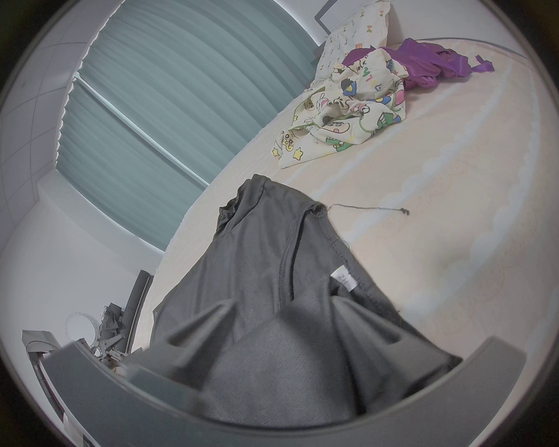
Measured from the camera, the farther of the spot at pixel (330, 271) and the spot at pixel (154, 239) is the spot at pixel (154, 239).
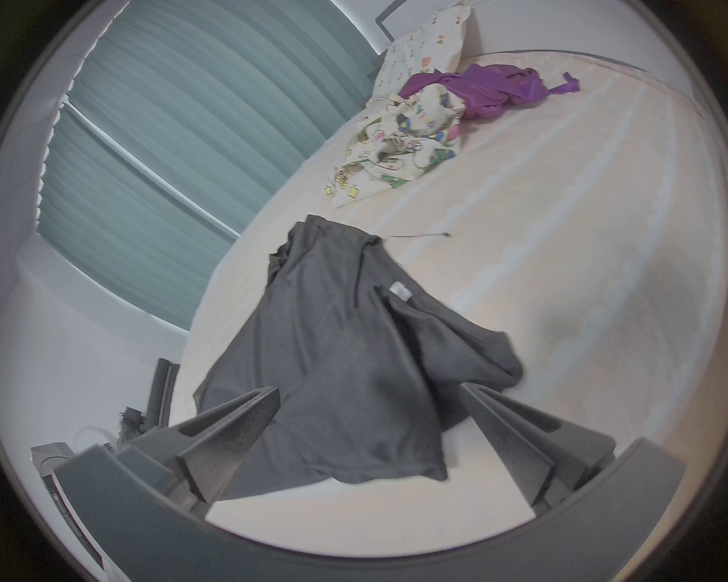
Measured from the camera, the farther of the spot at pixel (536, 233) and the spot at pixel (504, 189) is the spot at pixel (504, 189).
